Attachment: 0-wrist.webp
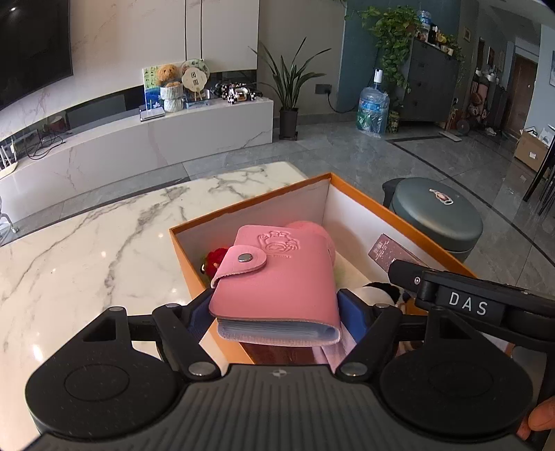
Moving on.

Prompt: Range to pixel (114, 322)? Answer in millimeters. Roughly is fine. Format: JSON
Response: {"result_mm": 78}

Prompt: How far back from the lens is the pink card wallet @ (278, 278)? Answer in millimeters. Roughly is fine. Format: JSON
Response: {"result_mm": 146}

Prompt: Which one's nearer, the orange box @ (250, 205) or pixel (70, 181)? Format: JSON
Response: {"result": "orange box @ (250, 205)"}

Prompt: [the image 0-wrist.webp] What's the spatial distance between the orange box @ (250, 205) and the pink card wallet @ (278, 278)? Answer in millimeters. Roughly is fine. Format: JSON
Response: {"result_mm": 143}

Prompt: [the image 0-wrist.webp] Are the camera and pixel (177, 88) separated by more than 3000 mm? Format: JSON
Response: {"result": false}

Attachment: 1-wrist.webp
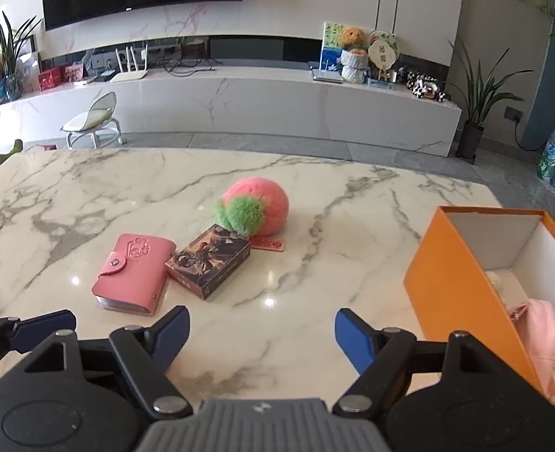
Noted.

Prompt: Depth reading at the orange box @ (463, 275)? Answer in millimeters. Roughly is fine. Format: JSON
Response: {"result_mm": 251}

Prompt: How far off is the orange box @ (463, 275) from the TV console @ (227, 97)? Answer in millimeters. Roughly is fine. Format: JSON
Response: {"result_mm": 1436}

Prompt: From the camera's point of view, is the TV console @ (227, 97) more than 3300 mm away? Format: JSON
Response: {"result": false}

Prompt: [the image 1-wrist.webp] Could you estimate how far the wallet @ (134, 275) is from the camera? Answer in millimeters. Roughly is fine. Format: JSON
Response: {"result_mm": 322}

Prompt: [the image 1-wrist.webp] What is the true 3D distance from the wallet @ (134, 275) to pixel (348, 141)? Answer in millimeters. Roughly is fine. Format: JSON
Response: {"result_mm": 1456}

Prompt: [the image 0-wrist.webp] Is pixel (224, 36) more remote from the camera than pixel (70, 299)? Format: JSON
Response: {"result": true}

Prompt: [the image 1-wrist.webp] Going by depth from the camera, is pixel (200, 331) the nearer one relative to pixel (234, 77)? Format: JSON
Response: {"result": true}

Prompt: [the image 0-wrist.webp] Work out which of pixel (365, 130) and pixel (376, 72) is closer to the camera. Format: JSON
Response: {"result": "pixel (376, 72)"}

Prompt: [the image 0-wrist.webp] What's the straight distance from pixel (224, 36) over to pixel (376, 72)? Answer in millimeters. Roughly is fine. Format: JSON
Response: {"result_mm": 1227}

